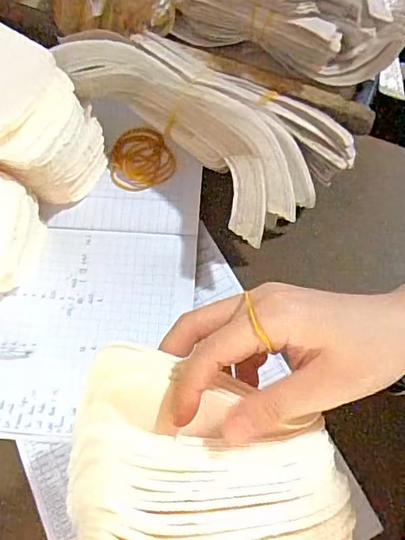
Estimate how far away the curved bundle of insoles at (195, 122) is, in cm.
41.7
